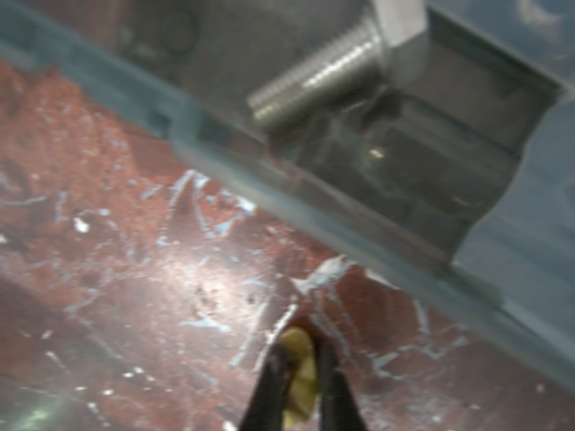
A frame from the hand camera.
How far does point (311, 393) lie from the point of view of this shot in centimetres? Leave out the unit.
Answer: 9.0
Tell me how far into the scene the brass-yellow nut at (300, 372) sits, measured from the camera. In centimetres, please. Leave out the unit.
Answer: 9.3
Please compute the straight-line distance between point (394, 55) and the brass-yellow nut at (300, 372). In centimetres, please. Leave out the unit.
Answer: 10.1
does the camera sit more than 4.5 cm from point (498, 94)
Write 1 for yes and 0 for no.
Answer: 1
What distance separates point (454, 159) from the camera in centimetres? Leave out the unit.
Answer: 7.8
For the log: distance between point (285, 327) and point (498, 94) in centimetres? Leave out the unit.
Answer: 10.5
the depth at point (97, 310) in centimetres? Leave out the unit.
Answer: 11.1
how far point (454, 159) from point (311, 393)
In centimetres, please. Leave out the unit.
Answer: 9.3
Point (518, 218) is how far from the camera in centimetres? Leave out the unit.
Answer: 7.5
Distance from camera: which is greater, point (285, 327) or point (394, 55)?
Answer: point (285, 327)
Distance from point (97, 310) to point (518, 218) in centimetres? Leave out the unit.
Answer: 16.7
